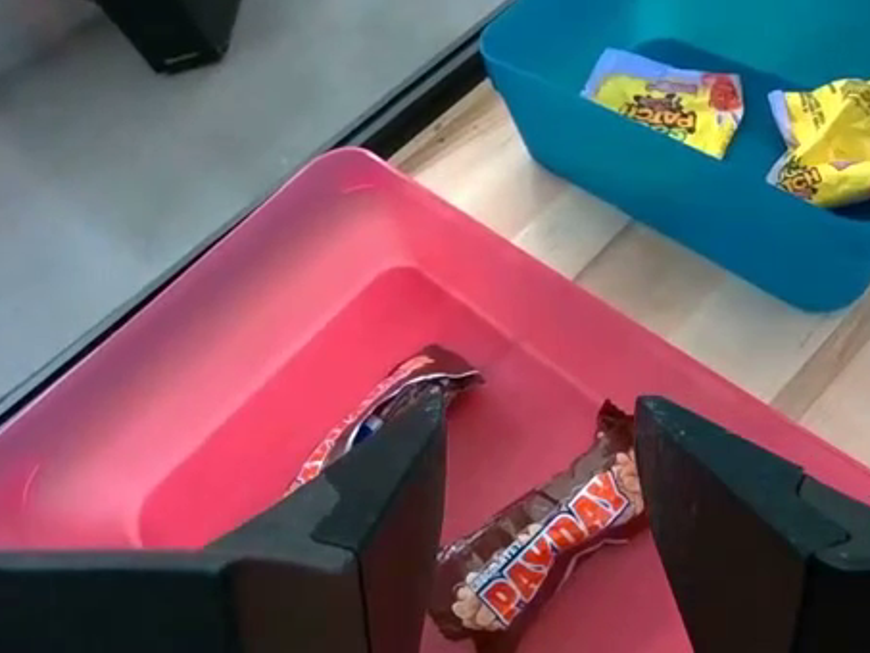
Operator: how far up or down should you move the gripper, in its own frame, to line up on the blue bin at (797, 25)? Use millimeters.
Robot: 82 up
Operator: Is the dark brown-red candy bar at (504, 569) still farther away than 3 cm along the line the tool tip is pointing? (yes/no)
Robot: Yes.
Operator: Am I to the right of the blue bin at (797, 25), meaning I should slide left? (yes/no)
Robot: No.
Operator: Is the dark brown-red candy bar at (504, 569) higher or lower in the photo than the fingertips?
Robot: Lower.
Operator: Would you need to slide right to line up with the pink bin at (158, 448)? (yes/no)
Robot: No.
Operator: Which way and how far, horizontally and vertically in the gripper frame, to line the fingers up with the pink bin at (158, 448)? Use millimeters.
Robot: 153 left and 91 down
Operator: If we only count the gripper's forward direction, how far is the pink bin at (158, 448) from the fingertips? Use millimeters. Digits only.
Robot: 135
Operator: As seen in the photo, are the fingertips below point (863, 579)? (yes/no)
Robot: No.
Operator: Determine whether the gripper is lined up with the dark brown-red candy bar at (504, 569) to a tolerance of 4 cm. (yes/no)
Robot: No.
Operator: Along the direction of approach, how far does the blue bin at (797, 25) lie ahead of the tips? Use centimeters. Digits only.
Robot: 21
